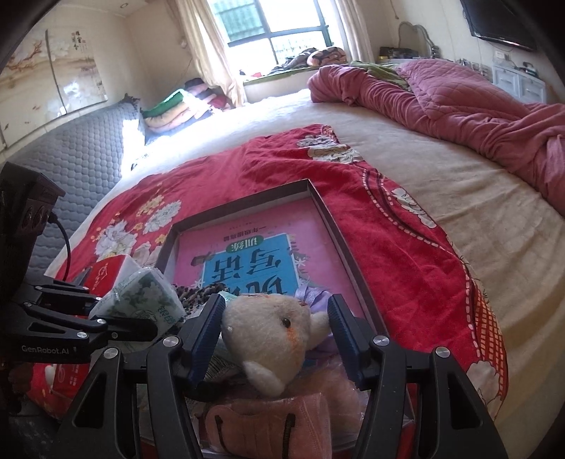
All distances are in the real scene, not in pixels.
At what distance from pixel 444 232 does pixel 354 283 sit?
120mm

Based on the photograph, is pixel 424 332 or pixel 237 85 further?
pixel 237 85

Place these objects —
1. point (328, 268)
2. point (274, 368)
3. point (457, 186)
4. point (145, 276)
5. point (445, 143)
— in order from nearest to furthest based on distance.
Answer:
point (274, 368)
point (145, 276)
point (328, 268)
point (457, 186)
point (445, 143)

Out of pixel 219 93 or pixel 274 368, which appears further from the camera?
pixel 219 93

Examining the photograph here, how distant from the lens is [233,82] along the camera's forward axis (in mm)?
2016

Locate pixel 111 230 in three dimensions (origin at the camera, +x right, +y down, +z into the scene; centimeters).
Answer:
(-48.9, -3.3, 50.3)

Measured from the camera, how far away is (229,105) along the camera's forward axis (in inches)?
84.33

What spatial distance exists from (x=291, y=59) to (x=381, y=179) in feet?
10.969

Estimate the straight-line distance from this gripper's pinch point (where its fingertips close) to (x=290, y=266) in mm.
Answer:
105

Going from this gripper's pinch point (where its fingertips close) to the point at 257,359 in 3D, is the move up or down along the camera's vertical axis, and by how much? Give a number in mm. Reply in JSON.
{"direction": "down", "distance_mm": 18}

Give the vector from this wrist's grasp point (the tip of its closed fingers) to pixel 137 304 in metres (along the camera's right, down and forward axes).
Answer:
(-0.105, 0.010, 0.002)

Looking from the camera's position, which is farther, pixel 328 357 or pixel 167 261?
pixel 167 261

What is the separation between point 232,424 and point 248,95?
299.7 centimetres

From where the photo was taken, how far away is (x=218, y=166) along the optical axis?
54.7 centimetres

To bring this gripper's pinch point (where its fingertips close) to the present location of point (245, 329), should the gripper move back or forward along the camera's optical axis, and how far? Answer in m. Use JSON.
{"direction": "back", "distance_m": 0.030}

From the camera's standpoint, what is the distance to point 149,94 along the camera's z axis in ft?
6.038

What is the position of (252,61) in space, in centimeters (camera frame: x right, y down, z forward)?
(-40.0, -275.6, 248.2)

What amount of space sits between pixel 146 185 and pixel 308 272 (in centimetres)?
64.4

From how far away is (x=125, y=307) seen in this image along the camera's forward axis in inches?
4.99

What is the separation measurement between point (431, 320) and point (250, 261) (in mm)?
202

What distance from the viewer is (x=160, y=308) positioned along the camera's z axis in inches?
5.57

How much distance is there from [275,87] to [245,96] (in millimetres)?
426

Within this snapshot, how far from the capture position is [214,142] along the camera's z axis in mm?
802

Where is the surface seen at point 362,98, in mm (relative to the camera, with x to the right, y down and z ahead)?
(314, -536, 644)

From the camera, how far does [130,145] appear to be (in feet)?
4.045

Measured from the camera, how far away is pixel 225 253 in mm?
277

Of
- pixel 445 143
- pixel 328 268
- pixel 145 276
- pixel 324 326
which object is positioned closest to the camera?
pixel 324 326
